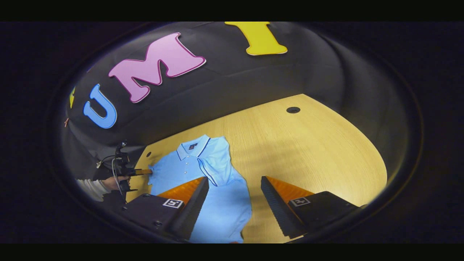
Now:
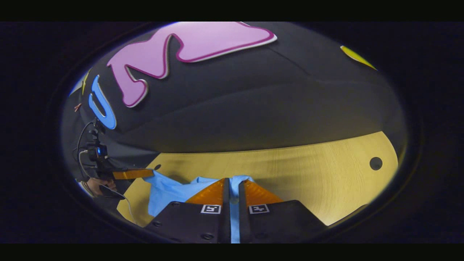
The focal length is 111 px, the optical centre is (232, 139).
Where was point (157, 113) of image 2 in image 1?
[154, 104]
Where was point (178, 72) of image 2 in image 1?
[170, 79]
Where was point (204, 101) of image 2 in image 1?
[182, 92]
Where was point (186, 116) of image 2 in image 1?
[173, 102]
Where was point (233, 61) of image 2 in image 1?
[194, 72]
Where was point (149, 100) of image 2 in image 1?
[150, 96]
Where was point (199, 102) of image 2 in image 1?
[180, 93]
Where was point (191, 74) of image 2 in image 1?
[176, 80]
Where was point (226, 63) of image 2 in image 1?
[191, 74]
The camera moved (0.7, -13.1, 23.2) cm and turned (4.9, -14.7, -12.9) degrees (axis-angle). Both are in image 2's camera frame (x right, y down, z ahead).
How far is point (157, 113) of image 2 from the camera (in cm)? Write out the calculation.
Same point in image 1: (154, 104)
Lens distortion: too large to triangulate
Depth: about 25.1 cm
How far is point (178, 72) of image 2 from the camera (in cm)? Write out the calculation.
Same point in image 1: (170, 79)
Lens distortion: too large to triangulate
Depth: about 14.7 cm
